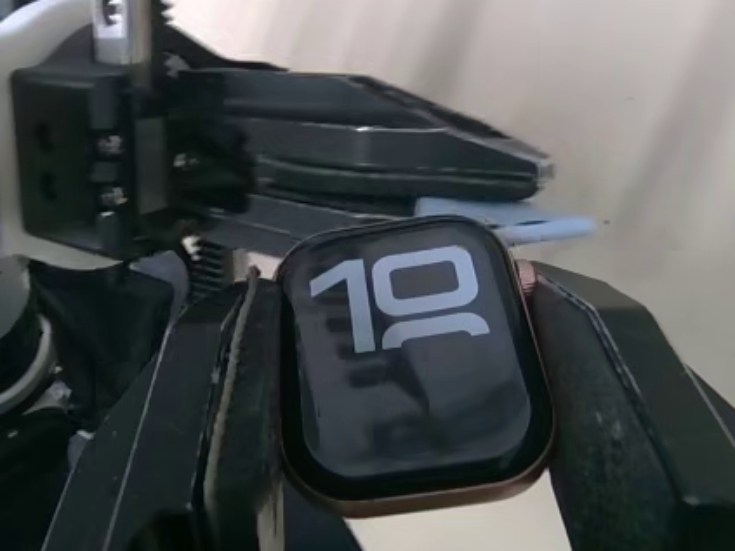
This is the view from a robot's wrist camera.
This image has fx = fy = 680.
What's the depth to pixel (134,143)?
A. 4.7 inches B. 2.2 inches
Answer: A
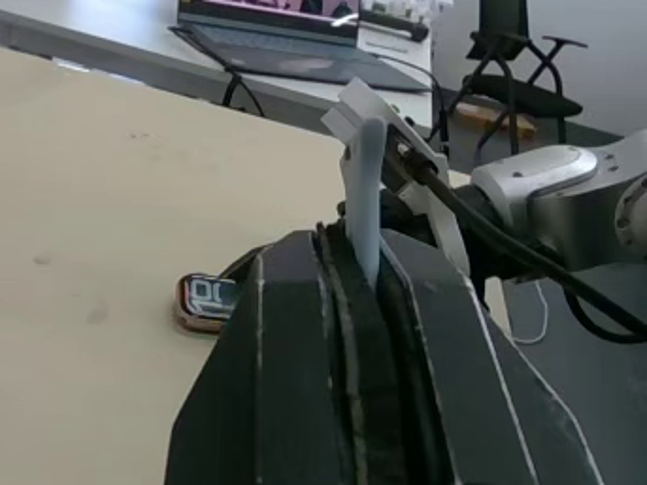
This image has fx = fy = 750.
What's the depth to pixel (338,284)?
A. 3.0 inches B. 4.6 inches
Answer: A
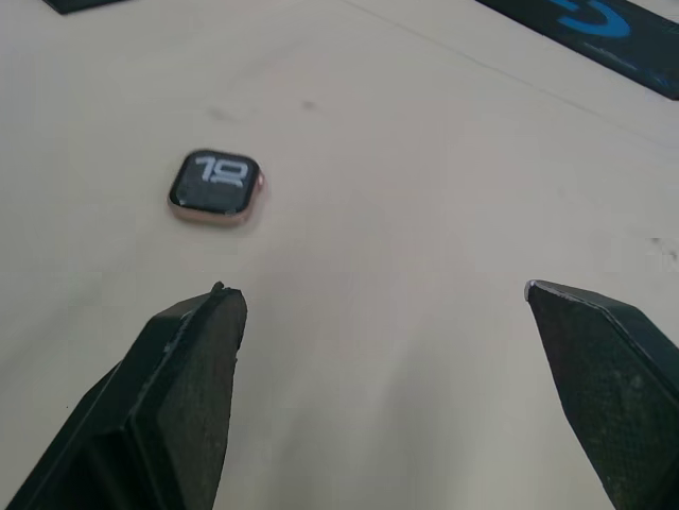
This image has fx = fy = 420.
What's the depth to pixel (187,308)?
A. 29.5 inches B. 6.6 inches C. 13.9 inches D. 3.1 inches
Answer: D
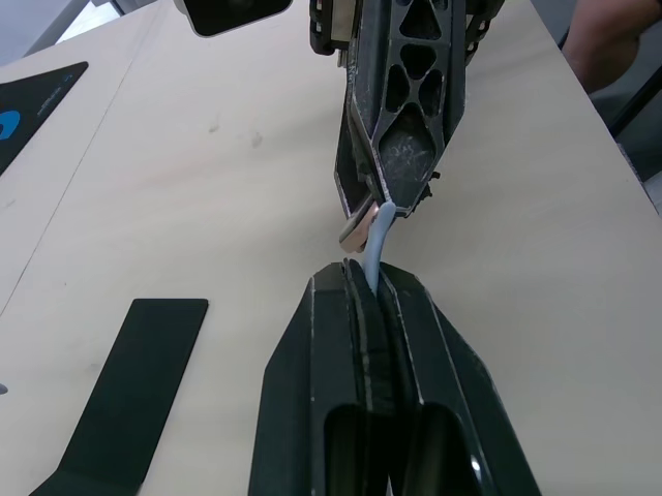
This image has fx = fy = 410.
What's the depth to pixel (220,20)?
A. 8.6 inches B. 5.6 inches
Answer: B
